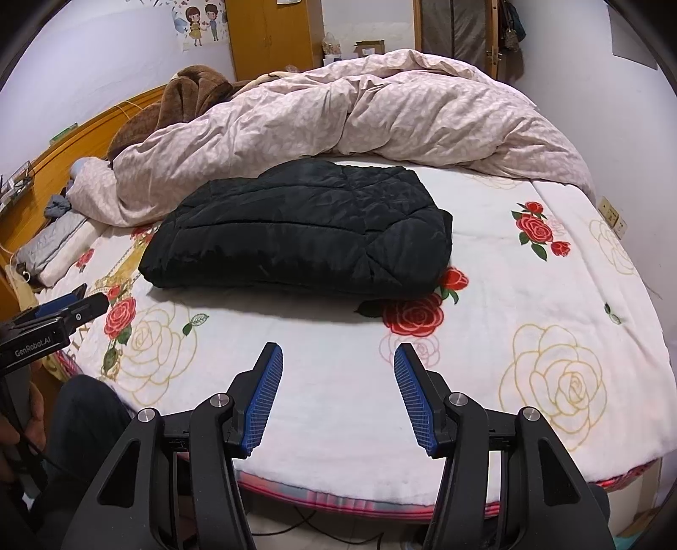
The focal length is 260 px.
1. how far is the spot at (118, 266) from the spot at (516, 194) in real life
39.5 inches
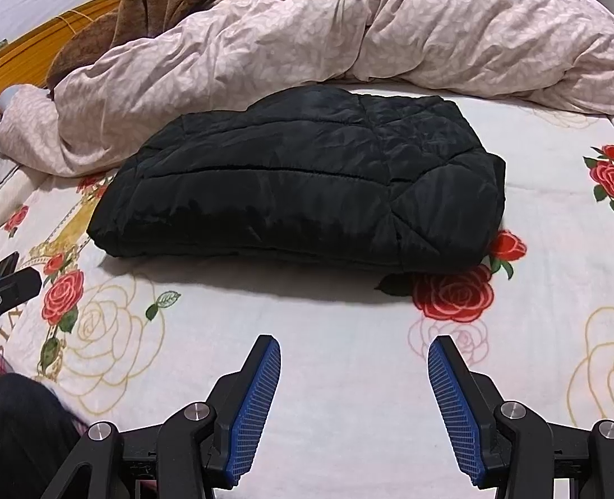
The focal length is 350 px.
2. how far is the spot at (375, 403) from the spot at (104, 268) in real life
16.0 inches
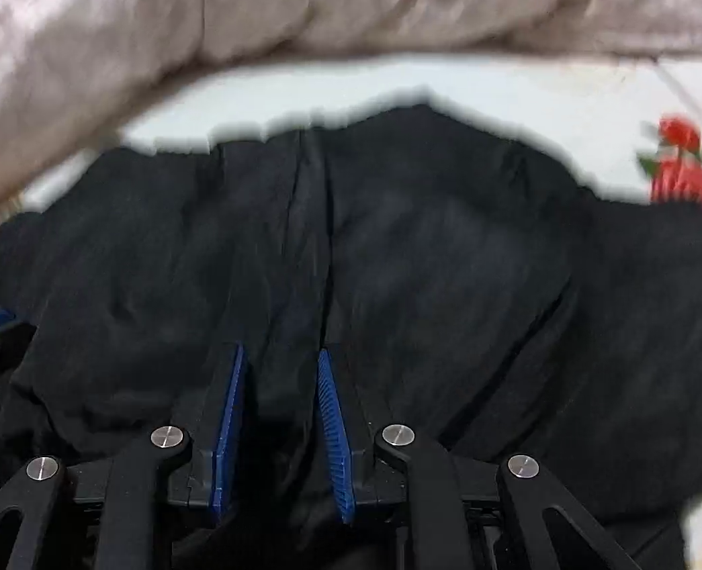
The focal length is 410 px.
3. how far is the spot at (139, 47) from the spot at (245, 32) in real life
5.0 inches
